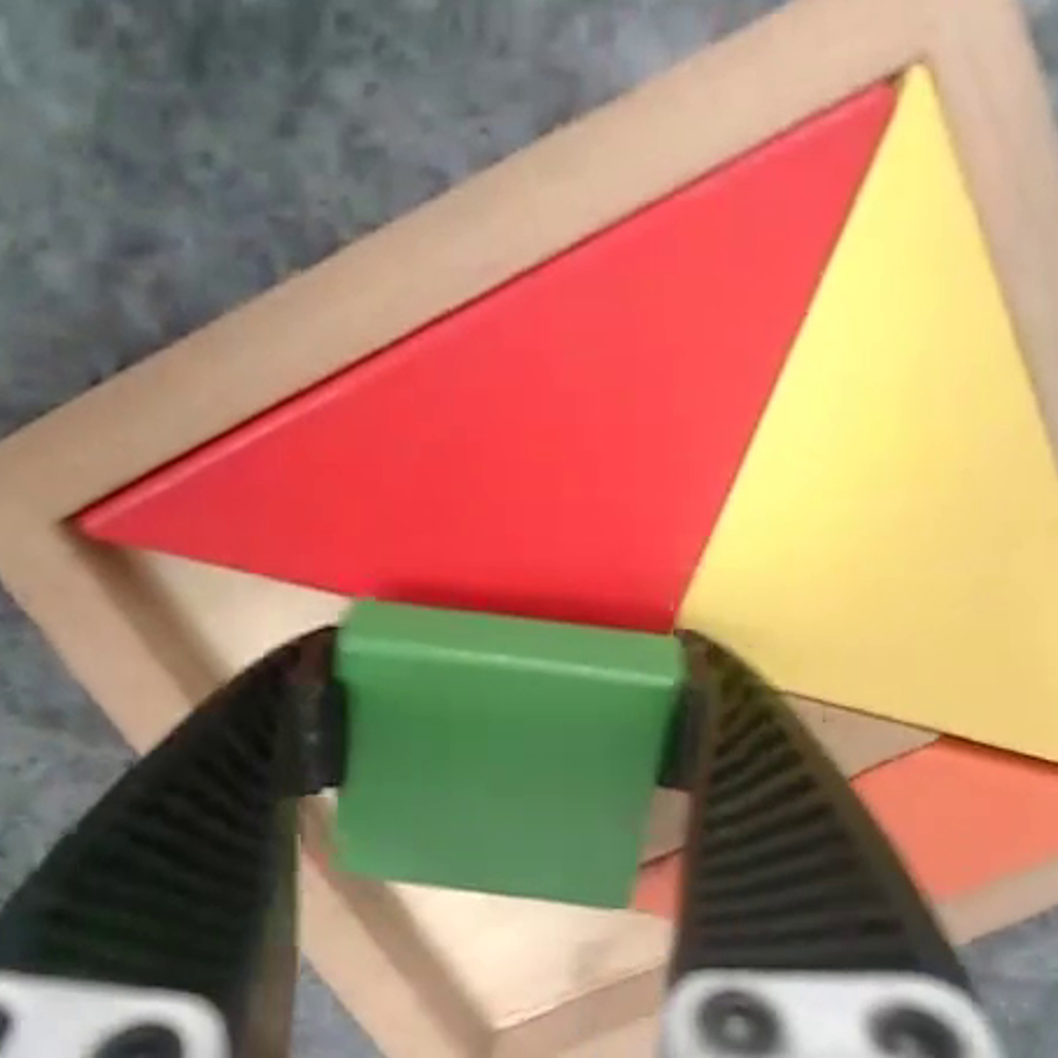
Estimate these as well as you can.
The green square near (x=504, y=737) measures 0.035 meters across.
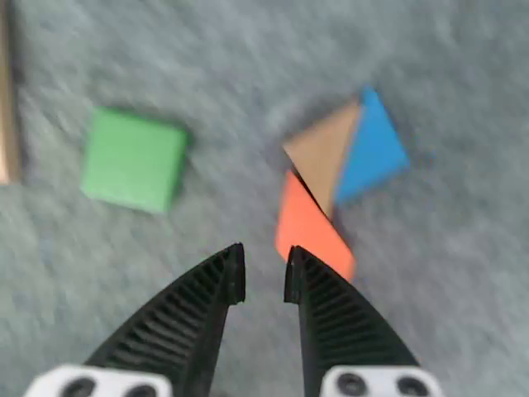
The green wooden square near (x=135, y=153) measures 0.037 meters across.
